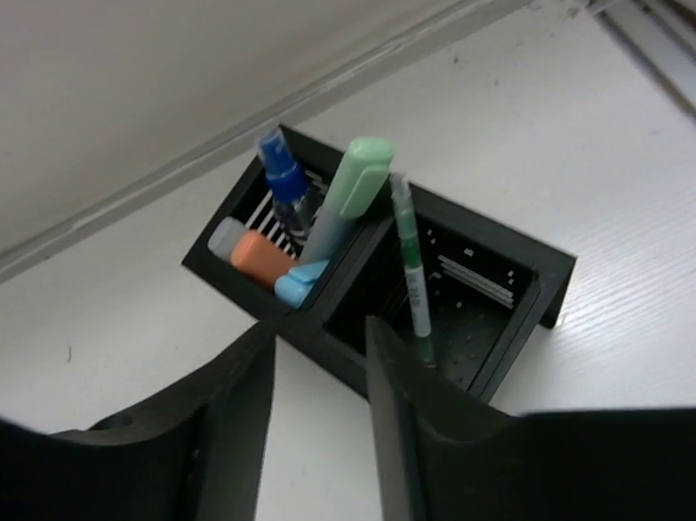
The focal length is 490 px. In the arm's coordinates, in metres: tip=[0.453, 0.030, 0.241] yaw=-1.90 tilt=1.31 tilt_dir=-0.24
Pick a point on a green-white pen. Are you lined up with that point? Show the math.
Green-white pen: pixel (402, 194)
Where the gripper would land, going straight down: (436, 416)
Offset right in the image ~ 0.016 m, after correcting for the viewing angle (in raw pixels, the point is left of the landing spot)
Offset up in the image ~ 0.087 m
Image right, in the arm's axes = (cos(yaw), sin(yaw)) = (cos(-1.90), sin(-1.90)) = (-0.323, -0.946)
Image up, in the arm's axes = (-sin(yaw), cos(yaw)) = (0.946, -0.323)
Move = offset right * image right + offset up * image up = 0.016 * (-0.323, -0.946) + 0.087 * (0.946, -0.323) = (0.077, -0.043) m
New position = tip + move = (0.453, 0.030) + (0.077, -0.043) = (0.530, -0.013) m
Length of the move = sqrt(0.077**2 + (-0.043)**2) = 0.088 m
Lined up (within 0.02 m)? 0.088 >= 0.02, so no
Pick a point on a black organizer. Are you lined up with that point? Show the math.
Black organizer: pixel (497, 282)
Where the gripper would land, going straight down: (436, 416)
Offset right in the image ~ 0.053 m
Offset up in the image ~ 0.057 m
Image right, in the arm's axes = (cos(yaw), sin(yaw)) = (cos(-1.90), sin(-1.90)) = (-0.323, -0.946)
Image up, in the arm's axes = (-sin(yaw), cos(yaw)) = (0.946, -0.323)
Move = offset right * image right + offset up * image up = 0.053 * (-0.323, -0.946) + 0.057 * (0.946, -0.323) = (0.037, -0.069) m
New position = tip + move = (0.453, 0.030) + (0.037, -0.069) = (0.490, -0.039) m
Length of the move = sqrt(0.037**2 + (-0.069)**2) = 0.078 m
Lined up (within 0.02 m)? 0.078 >= 0.02, so no
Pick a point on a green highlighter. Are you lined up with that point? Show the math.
Green highlighter: pixel (363, 169)
Where the gripper would land, going straight down: (436, 416)
Offset right in the image ~ 0.004 m
Offset up in the image ~ 0.088 m
Image right, in the arm's axes = (cos(yaw), sin(yaw)) = (cos(-1.90), sin(-1.90)) = (-0.323, -0.946)
Image up, in the arm's axes = (-sin(yaw), cos(yaw)) = (0.946, -0.323)
Move = offset right * image right + offset up * image up = 0.004 * (-0.323, -0.946) + 0.088 * (0.946, -0.323) = (0.082, -0.032) m
New position = tip + move = (0.453, 0.030) + (0.082, -0.032) = (0.535, -0.002) m
Length of the move = sqrt(0.082**2 + (-0.032)**2) = 0.088 m
Lined up (within 0.02 m)? 0.088 >= 0.02, so no
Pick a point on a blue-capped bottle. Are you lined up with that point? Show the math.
Blue-capped bottle: pixel (295, 197)
Where the gripper would land, going straight down: (436, 416)
Offset right in the image ~ -0.052 m
Offset up in the image ~ 0.113 m
Image right, in the arm's axes = (cos(yaw), sin(yaw)) = (cos(-1.90), sin(-1.90)) = (-0.323, -0.946)
Image up, in the arm's axes = (-sin(yaw), cos(yaw)) = (0.946, -0.323)
Move = offset right * image right + offset up * image up = -0.052 * (-0.323, -0.946) + 0.113 * (0.946, -0.323) = (0.124, 0.013) m
New position = tip + move = (0.453, 0.030) + (0.124, 0.013) = (0.577, 0.043) m
Length of the move = sqrt(0.124**2 + 0.013**2) = 0.125 m
Lined up (within 0.02 m)? 0.125 >= 0.02, so no
